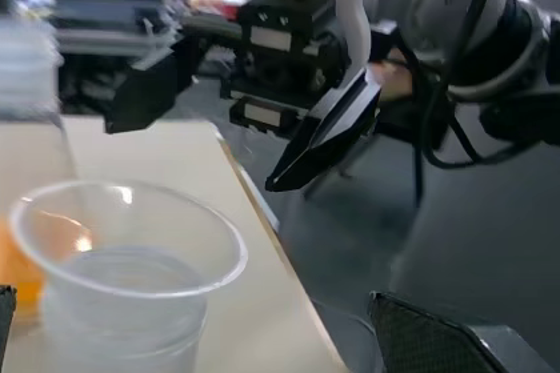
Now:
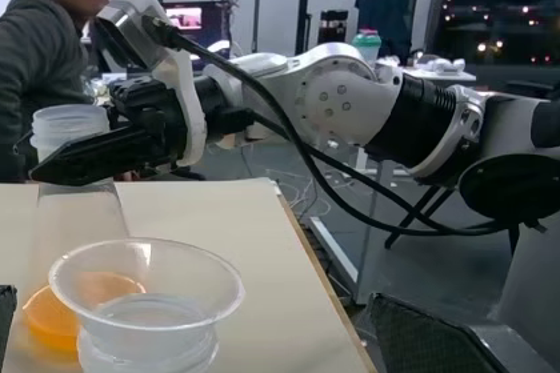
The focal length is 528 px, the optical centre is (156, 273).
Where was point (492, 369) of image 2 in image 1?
on the gripper
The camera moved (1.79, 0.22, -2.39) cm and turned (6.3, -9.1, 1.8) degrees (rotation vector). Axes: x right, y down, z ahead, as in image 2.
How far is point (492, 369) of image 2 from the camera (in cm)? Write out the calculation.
Same point in image 1: it moves with the camera, so can't triangulate
Estimated depth: about 6.7 cm
